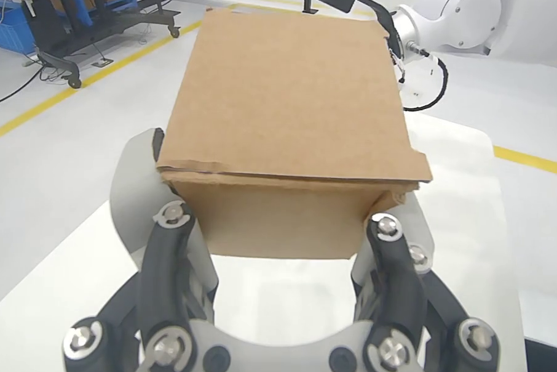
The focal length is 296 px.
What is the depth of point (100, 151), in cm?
141.4
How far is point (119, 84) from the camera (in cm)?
188.9
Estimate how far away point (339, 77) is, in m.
0.11
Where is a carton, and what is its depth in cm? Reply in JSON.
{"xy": [289, 113], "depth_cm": 10.0}
